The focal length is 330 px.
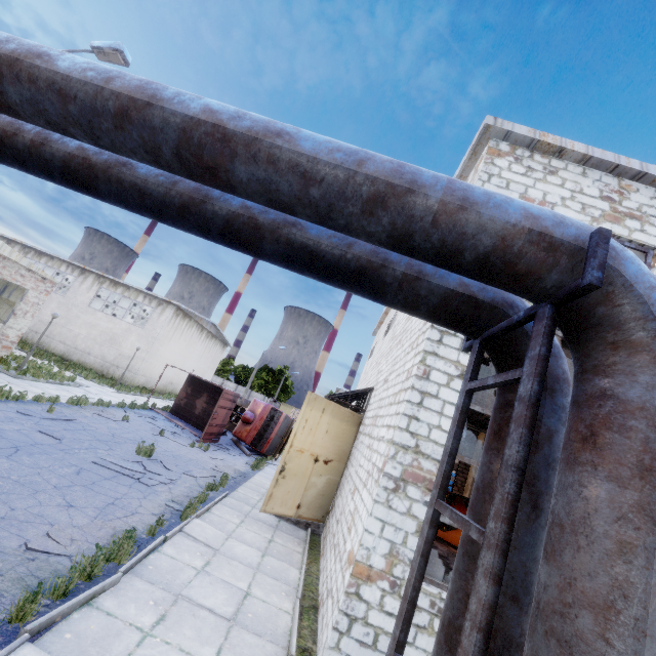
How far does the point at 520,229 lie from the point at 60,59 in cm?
336

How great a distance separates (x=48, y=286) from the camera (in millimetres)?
18547

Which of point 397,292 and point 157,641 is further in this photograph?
point 157,641

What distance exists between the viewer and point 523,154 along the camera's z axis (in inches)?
301

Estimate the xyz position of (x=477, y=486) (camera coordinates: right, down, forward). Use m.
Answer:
(1.27, 1.35, 2.80)

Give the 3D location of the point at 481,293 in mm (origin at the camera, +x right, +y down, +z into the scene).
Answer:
(1392, -312, 2979)

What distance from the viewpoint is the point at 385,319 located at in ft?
68.4

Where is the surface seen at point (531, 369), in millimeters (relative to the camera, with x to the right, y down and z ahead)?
(1264, 258, 2037)

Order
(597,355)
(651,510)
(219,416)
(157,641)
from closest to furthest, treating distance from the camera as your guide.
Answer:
(651,510)
(597,355)
(157,641)
(219,416)

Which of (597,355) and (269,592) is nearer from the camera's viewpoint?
(597,355)

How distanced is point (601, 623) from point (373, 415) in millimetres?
8264

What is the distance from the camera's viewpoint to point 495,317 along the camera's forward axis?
2.95 meters

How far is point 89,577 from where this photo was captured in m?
5.04

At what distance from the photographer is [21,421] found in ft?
34.1

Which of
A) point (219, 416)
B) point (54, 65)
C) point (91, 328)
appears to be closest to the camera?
point (54, 65)

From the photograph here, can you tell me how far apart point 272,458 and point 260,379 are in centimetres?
4352

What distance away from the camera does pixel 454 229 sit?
2057 millimetres

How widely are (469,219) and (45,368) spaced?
24.0 meters

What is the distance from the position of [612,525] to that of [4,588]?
6.79 m

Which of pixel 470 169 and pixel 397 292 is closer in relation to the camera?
pixel 397 292

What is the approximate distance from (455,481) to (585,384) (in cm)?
2403

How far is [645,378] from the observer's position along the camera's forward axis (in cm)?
178

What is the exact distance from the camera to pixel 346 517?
301 inches
